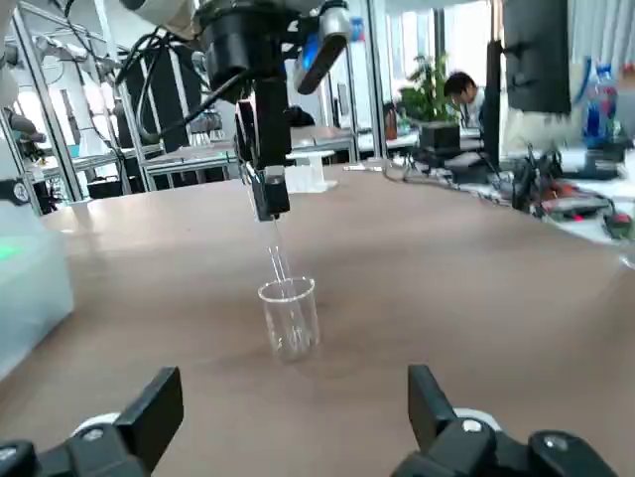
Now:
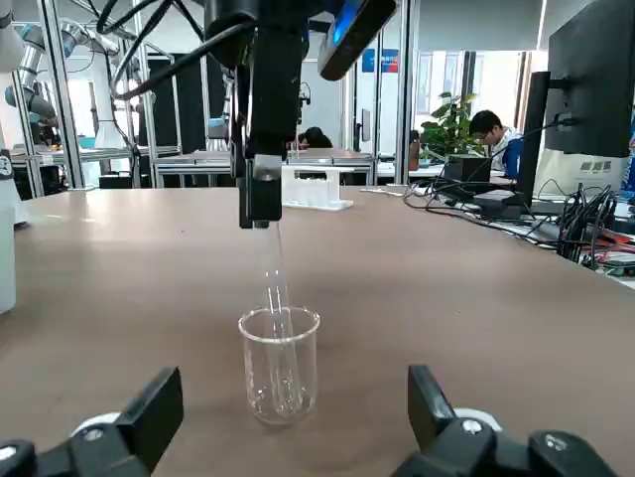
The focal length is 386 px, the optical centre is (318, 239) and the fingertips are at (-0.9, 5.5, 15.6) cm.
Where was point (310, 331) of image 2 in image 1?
[309, 291]
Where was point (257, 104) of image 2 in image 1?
[262, 133]
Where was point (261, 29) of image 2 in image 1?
[256, 79]
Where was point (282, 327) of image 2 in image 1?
[288, 291]
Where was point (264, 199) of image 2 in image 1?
[275, 199]
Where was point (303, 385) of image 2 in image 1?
[309, 331]
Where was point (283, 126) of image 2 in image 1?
[283, 145]
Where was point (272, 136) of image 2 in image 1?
[276, 153]
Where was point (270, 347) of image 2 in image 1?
[282, 307]
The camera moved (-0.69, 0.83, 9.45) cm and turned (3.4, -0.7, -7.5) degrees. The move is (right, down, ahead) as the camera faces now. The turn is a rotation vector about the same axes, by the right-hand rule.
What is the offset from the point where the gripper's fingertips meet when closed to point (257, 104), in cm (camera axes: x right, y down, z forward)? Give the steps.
In image 1: (262, 133)
Lens distortion: small
With the camera's turn undone = (262, 133) rotated by (-3.4, 0.7, 7.5) degrees = (280, 151)
Shift in y = 151 - 104 = 47 px
Pixels from centre = 151 - 239 = -88 px
Depth = (focal length * move down - pixels from centre * move ahead) / shift = (386 * 0.83 - (-88) * 9.45) / 47 = (320.38 - (-831.6)) / 47 = 1151.98 / 47 = 24.5 cm
Right of the camera = (x - centre x) * depth / focal length = (257 - 318) * 24.5 / 386 = -3.9 cm
Down from the camera = (y - centre y) * depth / focal length = (104 - 239) * 24.5 / 386 = -8.6 cm
From the fingertips = (right, down, depth) - fingertips = (-3.9, -8.6, 24.5) - (-0.9, 5.5, 15.6) = (-3.0, -14.1, 8.9) cm
If I closed now, would that point be between the fingertips? no
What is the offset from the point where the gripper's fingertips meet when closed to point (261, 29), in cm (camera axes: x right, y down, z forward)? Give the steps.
In image 1: (256, 79)
Lens distortion: small
With the camera's turn undone = (256, 79) rotated by (-3.4, 0.7, 7.5) degrees = (282, 99)
Shift in y = 99 - 29 = 70 px
Pixels from centre = 99 - 239 = -140 px
Depth = (focal length * move down - pixels from centre * move ahead) / shift = (386 * 0.83 - (-140) * 9.45) / 70 = (320.38 - (-1323)) / 70 = 1643.38 / 70 = 23.5 cm
Right of the camera ~ -3.5 cm
Down from the camera ~ -13.0 cm
From the fingertips = (right, down, depth) - fingertips = (-3.5, -13.0, 23.5) - (-0.9, 5.5, 15.6) = (-2.6, -18.5, 7.9) cm
If I closed now, would that point be between the fingertips? no
